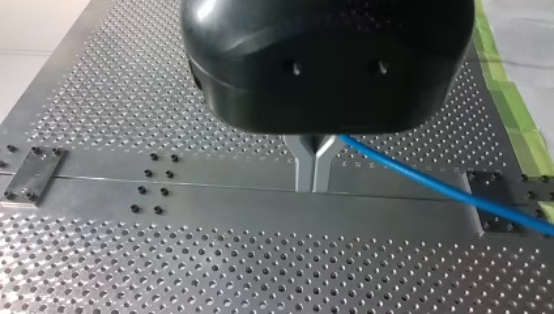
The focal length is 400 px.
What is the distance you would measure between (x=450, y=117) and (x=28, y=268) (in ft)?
2.056

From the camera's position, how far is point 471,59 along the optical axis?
74.0 centimetres

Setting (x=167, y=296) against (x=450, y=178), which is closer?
(x=167, y=296)

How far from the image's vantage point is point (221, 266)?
0.471 m

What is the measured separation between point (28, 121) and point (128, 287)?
349 mm

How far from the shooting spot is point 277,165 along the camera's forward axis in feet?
1.874

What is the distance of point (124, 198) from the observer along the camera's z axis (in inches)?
20.93

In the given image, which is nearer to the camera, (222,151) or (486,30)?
(222,151)

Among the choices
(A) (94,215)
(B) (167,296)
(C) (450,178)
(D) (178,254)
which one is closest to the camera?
(B) (167,296)

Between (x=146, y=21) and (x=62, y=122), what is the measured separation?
11.90 inches

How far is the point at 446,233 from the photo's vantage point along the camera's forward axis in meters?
0.504

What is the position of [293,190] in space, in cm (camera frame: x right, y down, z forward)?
(1.6, 2.9, 54.4)

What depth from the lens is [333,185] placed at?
1.807 ft

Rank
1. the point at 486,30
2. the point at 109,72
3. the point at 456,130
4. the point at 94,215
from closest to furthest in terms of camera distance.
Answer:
1. the point at 94,215
2. the point at 456,130
3. the point at 109,72
4. the point at 486,30

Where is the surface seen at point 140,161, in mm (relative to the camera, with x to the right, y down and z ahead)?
(-203, -11, 572)

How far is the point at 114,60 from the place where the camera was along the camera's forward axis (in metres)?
0.724

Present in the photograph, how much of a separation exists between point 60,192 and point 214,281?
9.91 inches

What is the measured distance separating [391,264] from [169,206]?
29.1 cm

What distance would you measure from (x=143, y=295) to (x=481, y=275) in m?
0.391

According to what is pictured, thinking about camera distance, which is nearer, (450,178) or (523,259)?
(523,259)

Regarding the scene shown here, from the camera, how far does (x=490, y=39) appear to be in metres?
0.784

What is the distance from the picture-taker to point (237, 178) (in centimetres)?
55.5

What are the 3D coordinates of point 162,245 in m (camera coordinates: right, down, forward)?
(-0.146, 0.093, 0.488)
